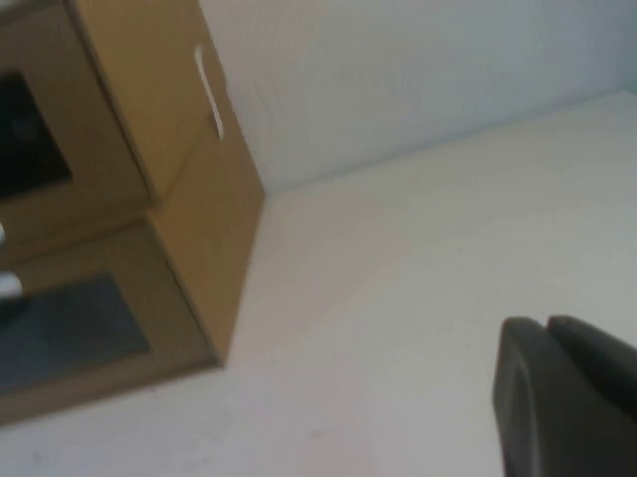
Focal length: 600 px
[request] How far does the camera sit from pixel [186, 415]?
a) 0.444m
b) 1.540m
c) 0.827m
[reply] a
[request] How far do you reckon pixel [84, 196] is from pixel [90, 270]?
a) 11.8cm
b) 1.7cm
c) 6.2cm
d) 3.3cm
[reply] c
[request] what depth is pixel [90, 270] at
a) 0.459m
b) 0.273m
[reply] a
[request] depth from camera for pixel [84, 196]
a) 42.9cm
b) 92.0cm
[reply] a
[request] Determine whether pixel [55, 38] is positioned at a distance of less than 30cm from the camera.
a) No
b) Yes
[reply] a
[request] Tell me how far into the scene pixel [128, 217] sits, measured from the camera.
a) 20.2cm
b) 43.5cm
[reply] b
